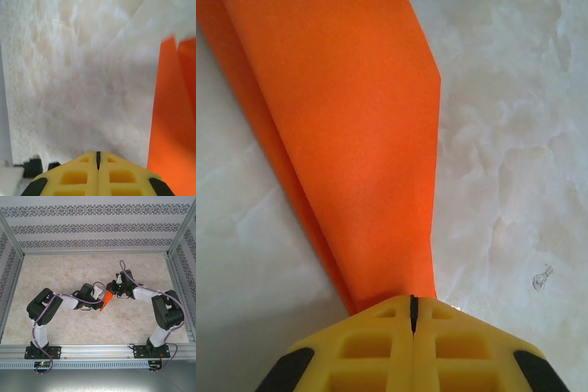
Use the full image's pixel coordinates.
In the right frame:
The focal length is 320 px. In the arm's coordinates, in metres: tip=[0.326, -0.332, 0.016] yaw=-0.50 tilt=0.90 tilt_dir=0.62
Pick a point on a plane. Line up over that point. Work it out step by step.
Plane: pixel (359, 147)
Going straight down, the gripper lands at: (404, 315)
Error right in the image ~ -0.021 m
Error up in the image ~ 0.048 m
Image right, in the arm's axes = (cos(yaw), sin(yaw)) = (cos(-0.50), sin(-0.50)) = (0.878, -0.479)
Image up, in the arm's axes = (-sin(yaw), cos(yaw)) = (0.479, 0.878)
Move = error right * image right + error up * image up = -0.021 * (0.878, -0.479) + 0.048 * (0.479, 0.878) = (0.005, 0.052) m
New position = tip + move = (0.326, -0.332) + (0.005, 0.052) = (0.331, -0.280) m
Distance to move = sqrt(0.005**2 + 0.052**2) = 0.052 m
Lined up before moving (within 0.02 m)? 0.052 >= 0.02, so no
